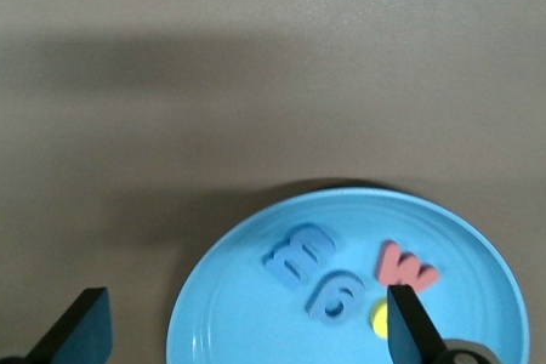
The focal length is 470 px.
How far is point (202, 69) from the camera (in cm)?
24.4
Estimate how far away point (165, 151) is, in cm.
25.2
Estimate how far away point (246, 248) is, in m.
0.253
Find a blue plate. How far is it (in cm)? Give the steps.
Location: (260, 340)
Edge pixels: (178, 299), (522, 299)
Size in the image = 522 - 178 = 344 px
True size: about 18.1 cm
Depth = focal length * true size / size in the image = 470 * 18.1 / 344 = 24.7 cm
